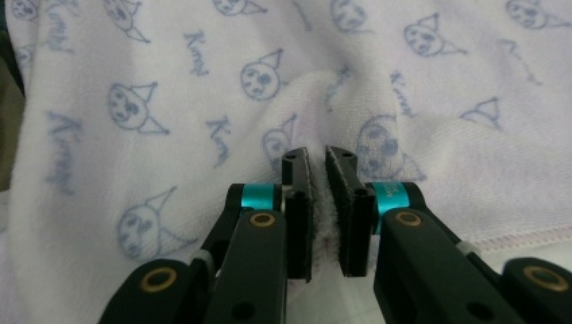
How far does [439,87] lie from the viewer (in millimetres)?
113

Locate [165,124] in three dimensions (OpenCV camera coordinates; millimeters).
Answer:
(-48, -15, 117)

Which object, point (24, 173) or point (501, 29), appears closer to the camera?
point (24, 173)

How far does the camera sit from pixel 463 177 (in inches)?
3.88

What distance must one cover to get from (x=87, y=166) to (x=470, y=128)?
13.5 cm

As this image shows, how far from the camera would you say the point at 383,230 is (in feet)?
0.229

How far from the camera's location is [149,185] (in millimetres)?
106

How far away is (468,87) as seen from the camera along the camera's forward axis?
11.2 centimetres

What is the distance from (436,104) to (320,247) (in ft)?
0.228

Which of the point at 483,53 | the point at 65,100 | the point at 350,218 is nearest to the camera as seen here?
the point at 350,218

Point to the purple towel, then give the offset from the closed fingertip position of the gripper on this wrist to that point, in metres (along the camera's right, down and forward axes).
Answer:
[203, 101], offset (-0.043, -0.031, 0.009)

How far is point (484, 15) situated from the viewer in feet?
0.469

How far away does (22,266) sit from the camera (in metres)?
0.088

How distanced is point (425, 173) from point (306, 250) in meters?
0.050

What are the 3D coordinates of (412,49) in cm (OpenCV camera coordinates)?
(5.2, -4.6, 12.1)

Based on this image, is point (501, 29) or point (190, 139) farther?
point (501, 29)

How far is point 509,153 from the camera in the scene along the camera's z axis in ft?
0.328

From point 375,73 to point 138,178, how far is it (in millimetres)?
94
